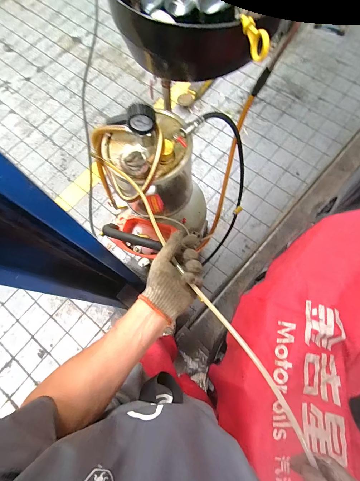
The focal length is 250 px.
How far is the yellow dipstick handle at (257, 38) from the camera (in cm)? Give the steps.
Opposite edges: (243, 14), (259, 62)
True size ≈ 8.3 cm
Size in pixels = sqrt((259 - 243)^2 + (62 - 14)^2) = 51 px
Depth = focal length * true size / size in pixels = 250 * 8.3 / 51 = 40.7 cm
